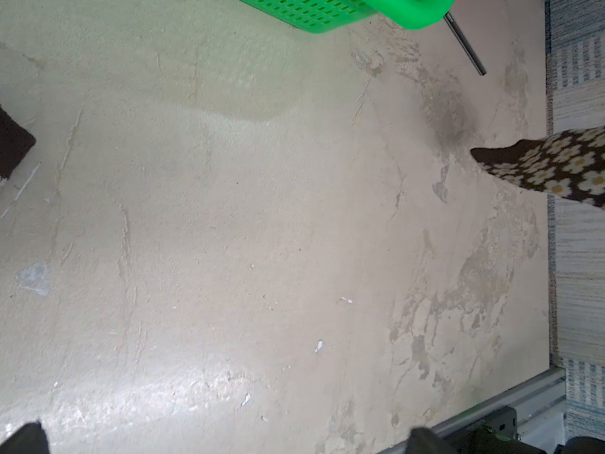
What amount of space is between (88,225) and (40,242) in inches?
1.04

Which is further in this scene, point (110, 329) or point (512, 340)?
point (512, 340)

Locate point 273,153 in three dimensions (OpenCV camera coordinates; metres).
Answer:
(-0.025, -0.054, 0.282)

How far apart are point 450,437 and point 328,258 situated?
263 millimetres

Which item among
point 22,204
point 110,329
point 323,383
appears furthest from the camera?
point 323,383

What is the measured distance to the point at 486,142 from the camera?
51.6 cm

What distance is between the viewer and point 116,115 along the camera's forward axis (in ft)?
0.669

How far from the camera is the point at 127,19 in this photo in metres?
0.211

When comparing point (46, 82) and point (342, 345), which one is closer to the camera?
point (46, 82)

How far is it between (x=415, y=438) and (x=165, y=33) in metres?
0.244

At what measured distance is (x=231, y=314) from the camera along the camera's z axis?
252 mm

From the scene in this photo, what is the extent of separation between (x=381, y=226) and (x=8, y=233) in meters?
0.304

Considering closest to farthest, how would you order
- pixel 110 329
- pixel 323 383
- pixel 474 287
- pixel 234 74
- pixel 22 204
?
1. pixel 22 204
2. pixel 110 329
3. pixel 234 74
4. pixel 323 383
5. pixel 474 287

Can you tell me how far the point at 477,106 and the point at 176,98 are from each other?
409 millimetres

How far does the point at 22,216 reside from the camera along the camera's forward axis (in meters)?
0.168

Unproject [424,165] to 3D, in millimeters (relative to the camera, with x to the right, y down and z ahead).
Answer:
(126, -61, 421)

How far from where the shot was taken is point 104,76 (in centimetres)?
20.0

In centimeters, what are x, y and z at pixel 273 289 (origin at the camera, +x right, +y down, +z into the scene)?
(-2.5, 4.6, 27.8)

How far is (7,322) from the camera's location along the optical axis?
161 millimetres

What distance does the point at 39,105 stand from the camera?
176 millimetres

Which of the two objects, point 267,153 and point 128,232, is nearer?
point 128,232

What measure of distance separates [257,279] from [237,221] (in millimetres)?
43

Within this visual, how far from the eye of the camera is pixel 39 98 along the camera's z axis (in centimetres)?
17.6
